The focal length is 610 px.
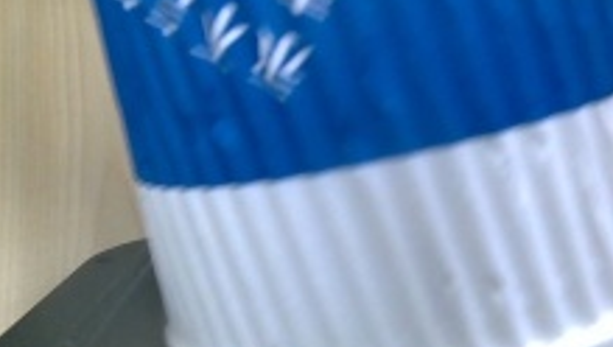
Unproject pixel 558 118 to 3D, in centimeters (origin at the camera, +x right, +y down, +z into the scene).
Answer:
(2.8, -0.6, 6.5)

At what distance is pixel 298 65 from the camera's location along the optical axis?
0.07 metres

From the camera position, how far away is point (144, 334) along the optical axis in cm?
8.0

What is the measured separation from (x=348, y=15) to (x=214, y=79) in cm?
1.7

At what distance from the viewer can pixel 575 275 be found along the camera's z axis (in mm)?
68

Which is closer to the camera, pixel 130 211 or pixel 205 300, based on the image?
pixel 205 300

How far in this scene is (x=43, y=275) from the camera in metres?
0.21

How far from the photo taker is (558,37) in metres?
0.06

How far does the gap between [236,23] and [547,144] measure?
3.6cm

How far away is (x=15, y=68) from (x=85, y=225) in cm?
9.4

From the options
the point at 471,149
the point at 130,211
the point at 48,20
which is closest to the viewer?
the point at 471,149

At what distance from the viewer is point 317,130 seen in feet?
0.22

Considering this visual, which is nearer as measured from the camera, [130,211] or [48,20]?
[130,211]

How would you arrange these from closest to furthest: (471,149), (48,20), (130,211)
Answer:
1. (471,149)
2. (130,211)
3. (48,20)

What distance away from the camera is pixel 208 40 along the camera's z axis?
0.07m

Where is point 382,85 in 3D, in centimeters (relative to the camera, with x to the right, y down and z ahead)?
(0.8, -0.9, 6.4)

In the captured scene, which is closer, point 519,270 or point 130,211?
point 519,270

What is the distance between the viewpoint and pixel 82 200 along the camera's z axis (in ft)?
0.76

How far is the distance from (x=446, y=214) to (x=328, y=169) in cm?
1.4

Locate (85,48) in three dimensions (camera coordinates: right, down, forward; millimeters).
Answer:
(-96, -54, 280)

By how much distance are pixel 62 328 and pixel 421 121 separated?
47mm

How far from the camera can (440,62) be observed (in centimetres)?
6.3

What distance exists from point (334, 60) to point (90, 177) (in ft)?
0.63
